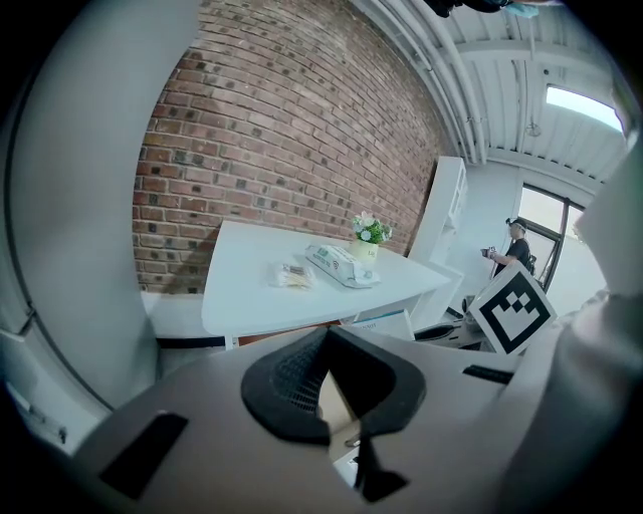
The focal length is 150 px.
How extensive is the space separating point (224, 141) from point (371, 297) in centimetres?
75.1

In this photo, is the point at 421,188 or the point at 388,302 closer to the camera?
the point at 388,302

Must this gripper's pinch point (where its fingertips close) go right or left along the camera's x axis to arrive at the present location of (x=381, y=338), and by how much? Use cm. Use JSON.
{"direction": "right", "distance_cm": 2.8}

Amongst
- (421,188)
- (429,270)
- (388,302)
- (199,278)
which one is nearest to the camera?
(388,302)

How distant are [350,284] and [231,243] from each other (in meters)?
0.32

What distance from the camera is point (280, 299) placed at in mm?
216

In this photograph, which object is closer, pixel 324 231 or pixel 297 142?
pixel 297 142

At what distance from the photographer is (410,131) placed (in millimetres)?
968

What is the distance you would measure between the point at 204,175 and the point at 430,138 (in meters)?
1.97

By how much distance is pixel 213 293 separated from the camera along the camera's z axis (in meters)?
0.17

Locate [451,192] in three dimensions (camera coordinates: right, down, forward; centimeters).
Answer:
(130.5, -65.2, 121.3)

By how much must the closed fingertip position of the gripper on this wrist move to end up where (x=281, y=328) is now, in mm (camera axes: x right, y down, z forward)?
(-61, 39, 68)

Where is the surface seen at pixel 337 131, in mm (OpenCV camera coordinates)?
(71, -677, 682)

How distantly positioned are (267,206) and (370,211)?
728mm

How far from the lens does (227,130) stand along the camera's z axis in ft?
1.44

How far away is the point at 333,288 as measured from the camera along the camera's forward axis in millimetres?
300

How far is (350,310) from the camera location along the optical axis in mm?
247

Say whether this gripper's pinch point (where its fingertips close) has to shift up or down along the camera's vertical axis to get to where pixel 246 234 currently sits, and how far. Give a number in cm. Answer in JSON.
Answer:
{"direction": "up", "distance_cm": 12.7}

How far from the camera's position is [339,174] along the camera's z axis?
0.80 m

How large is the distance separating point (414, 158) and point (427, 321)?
1.61 metres

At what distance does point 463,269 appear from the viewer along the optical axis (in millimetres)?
1926

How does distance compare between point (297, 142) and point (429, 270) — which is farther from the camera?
point (429, 270)

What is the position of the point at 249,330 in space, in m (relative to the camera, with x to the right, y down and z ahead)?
(-0.084, 0.085, 0.151)

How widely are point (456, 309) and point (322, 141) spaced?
3100mm

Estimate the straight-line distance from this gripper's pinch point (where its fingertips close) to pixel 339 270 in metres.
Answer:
0.22

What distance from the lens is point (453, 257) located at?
2050 mm

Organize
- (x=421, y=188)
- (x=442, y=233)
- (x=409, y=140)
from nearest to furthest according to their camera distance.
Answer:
(x=409, y=140) → (x=421, y=188) → (x=442, y=233)
